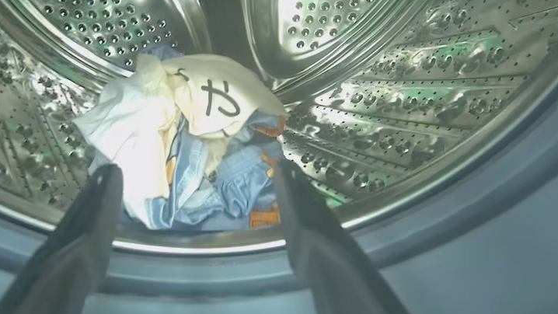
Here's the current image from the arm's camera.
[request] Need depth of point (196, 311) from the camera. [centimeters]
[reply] 17.6cm
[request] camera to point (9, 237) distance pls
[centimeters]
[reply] 17.6cm
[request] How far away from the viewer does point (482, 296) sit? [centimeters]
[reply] 14.7cm
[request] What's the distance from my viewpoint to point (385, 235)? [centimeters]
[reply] 17.9cm
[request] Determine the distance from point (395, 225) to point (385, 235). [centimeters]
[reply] 0.6cm
